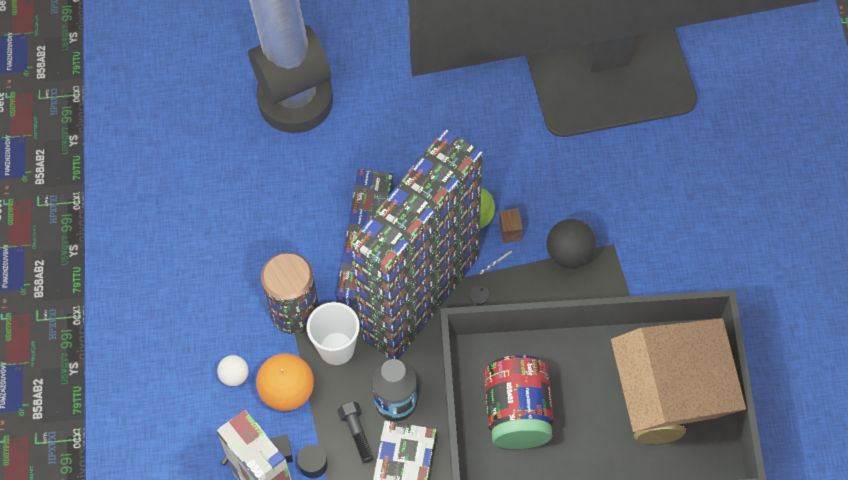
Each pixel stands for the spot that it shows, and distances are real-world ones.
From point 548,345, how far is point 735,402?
0.264 metres

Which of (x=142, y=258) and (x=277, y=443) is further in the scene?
(x=142, y=258)

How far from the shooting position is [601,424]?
205.8 centimetres

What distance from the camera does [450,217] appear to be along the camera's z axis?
1938mm

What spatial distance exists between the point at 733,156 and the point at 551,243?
12.18 inches

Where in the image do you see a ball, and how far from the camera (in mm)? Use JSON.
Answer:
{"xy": [232, 370], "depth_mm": 2059}

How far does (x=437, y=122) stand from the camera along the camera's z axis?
226.0 centimetres

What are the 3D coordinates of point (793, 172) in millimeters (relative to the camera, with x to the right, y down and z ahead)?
(512, -94, 2218)

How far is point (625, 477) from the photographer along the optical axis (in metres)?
2.026

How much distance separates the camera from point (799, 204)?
7.205 ft

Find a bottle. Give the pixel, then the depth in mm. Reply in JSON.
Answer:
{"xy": [395, 390], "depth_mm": 1989}

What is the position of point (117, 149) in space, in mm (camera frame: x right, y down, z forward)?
(-430, -127, 2248)

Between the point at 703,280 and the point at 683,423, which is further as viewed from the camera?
the point at 703,280

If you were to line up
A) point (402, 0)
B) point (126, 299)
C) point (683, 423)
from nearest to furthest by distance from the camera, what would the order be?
point (683, 423) < point (126, 299) < point (402, 0)

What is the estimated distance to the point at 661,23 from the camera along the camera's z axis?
2183mm

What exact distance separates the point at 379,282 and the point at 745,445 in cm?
51.7

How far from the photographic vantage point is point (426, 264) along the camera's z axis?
1.963m

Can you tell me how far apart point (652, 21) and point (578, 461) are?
1.986ft

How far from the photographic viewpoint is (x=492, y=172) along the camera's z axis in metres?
2.224
